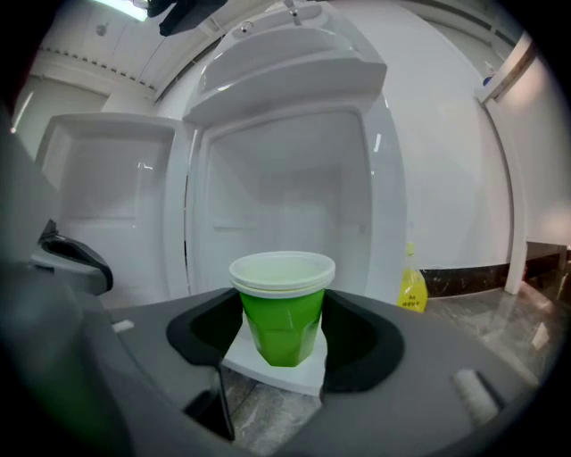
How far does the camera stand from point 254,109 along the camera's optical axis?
15.4 cm

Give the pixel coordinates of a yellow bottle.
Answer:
(411, 288)

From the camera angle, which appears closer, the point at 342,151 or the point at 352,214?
the point at 342,151

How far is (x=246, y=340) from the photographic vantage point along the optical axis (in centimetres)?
15.9

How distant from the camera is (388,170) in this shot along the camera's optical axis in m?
0.11

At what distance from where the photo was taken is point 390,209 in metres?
0.11

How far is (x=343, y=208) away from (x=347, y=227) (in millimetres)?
40

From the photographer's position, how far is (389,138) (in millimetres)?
104

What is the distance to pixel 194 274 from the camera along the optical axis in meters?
0.19

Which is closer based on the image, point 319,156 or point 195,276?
point 195,276

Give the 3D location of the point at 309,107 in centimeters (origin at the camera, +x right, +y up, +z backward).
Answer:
(3.3, 14.7, -13.5)

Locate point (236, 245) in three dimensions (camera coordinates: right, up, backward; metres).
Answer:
(-0.090, -0.039, -0.258)

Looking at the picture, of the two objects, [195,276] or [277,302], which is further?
[195,276]

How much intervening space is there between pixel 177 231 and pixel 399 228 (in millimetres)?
277

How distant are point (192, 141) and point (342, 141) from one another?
24.3 centimetres

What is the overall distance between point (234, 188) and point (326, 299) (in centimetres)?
23.9

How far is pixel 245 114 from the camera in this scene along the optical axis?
0.16 m

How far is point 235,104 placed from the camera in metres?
0.15
